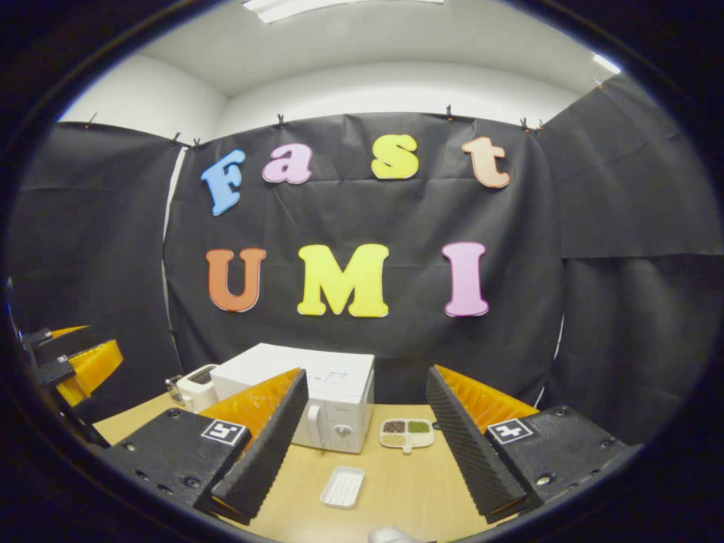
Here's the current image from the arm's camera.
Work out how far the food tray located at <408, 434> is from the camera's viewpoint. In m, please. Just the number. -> 0.529
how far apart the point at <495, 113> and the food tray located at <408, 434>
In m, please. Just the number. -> 1.563
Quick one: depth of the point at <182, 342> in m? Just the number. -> 0.992
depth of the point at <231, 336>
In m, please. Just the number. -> 0.970
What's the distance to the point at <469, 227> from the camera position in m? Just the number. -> 0.845
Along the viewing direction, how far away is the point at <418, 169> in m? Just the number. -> 0.885
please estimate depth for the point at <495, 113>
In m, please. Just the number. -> 0.826
